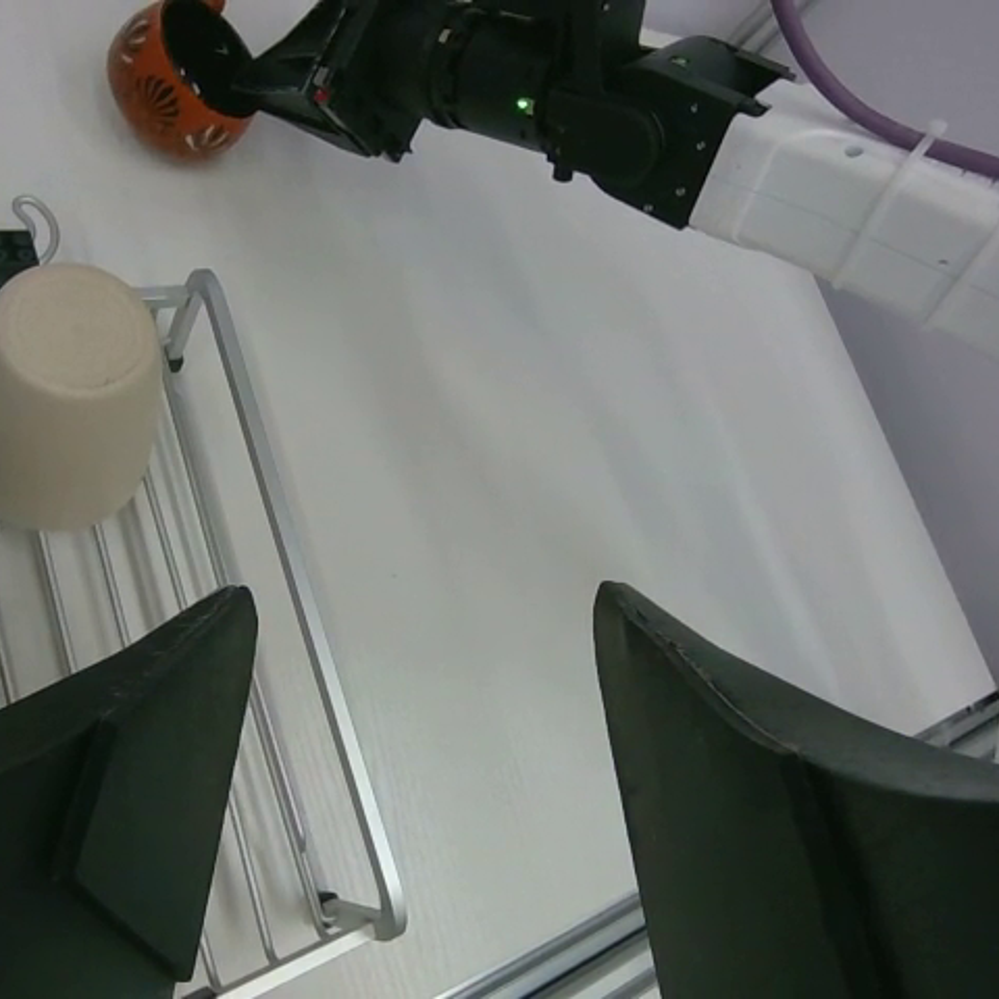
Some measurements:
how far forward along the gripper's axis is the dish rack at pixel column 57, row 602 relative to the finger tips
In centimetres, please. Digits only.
12.4
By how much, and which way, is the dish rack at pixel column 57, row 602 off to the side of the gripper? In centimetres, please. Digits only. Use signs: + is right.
-17.0
